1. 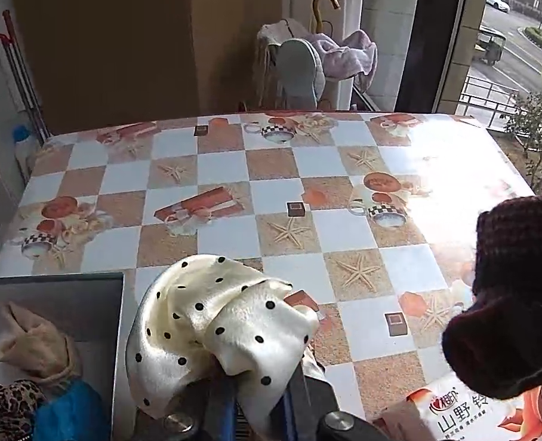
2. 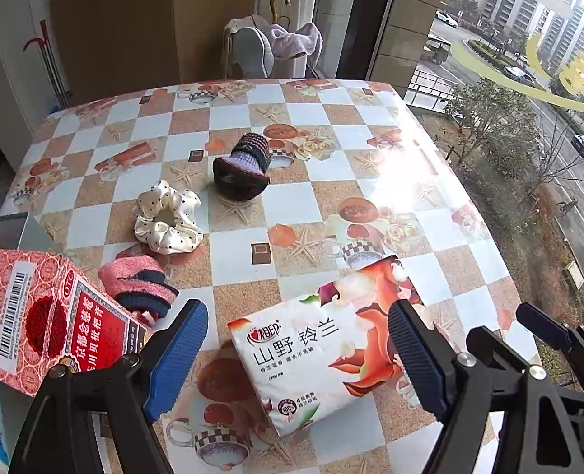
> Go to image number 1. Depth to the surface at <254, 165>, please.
Approximately 49.1 cm.
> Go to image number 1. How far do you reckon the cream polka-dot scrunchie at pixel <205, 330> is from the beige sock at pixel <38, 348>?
Close to 22.2 cm.
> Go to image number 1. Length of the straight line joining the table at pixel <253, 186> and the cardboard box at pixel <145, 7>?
76.6 cm
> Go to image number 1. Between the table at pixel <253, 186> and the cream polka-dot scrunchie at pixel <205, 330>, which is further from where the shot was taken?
The table sits farther back.
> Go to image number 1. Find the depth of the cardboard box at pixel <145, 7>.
It's about 86.7 cm away.
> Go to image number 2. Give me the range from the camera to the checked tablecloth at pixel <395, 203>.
About 35.6 cm.
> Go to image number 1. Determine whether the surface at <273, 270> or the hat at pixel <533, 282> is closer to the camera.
The hat at pixel <533, 282> is closer to the camera.
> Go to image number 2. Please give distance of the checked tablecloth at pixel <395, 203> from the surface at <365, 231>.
My estimate is 7.2 cm.
